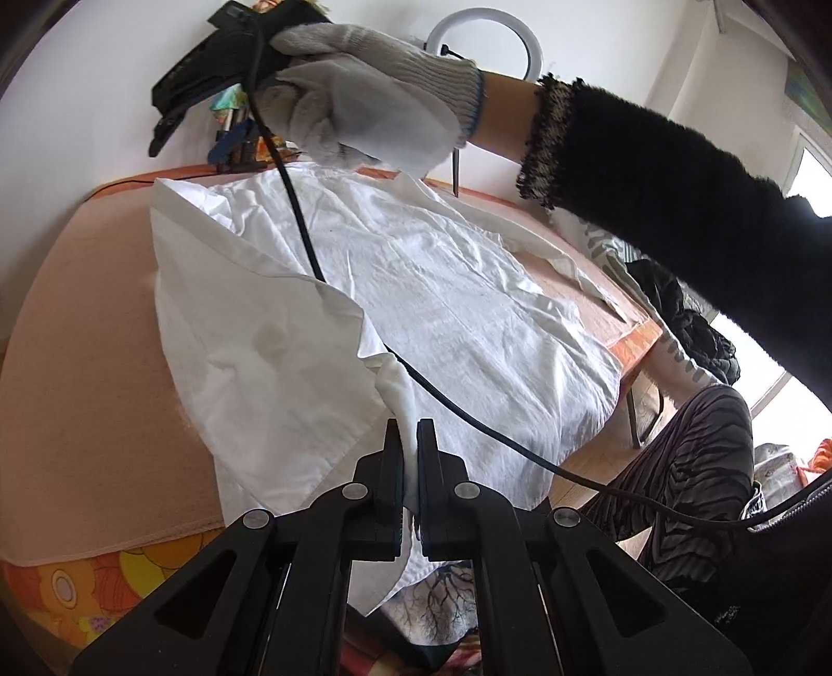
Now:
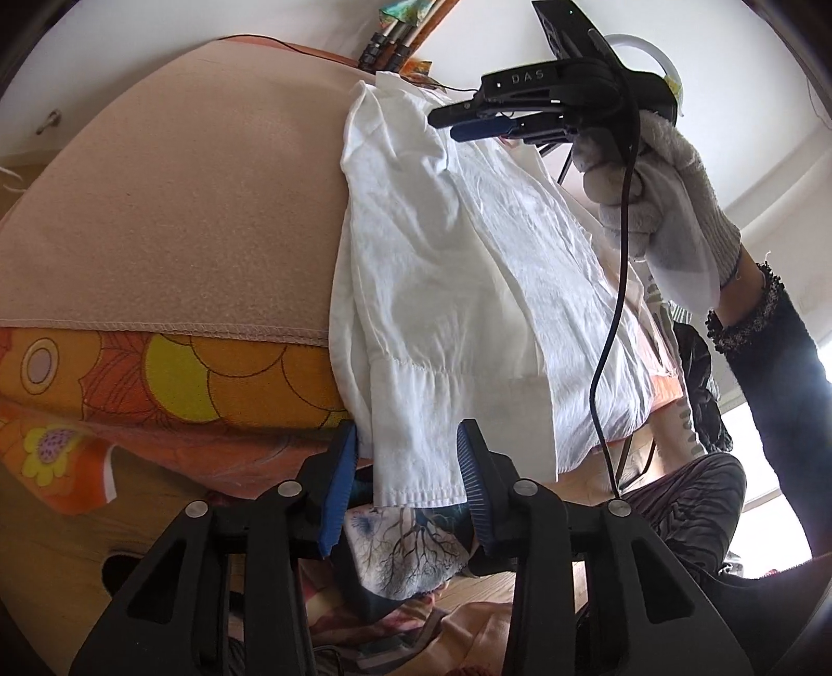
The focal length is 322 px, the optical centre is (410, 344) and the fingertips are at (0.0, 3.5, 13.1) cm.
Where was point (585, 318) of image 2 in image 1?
[503, 345]
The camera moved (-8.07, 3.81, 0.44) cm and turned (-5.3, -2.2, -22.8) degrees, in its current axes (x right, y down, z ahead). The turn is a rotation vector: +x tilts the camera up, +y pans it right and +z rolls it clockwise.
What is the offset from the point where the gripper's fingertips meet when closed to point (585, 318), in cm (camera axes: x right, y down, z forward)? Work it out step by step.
Match in image 1: (503, 345)
Lens distortion: too large to triangulate
Depth by eye ≈ 29.8 cm
Right of the camera ≈ 18.2 cm
Down from the camera ≈ -2.7 cm
From the fingertips = (right, down, depth) - fingertips = (18.2, -2.7, 29.8) - (0.0, 3.5, 13.1) = (18.2, -6.2, 16.7) cm
Between the fingers? no
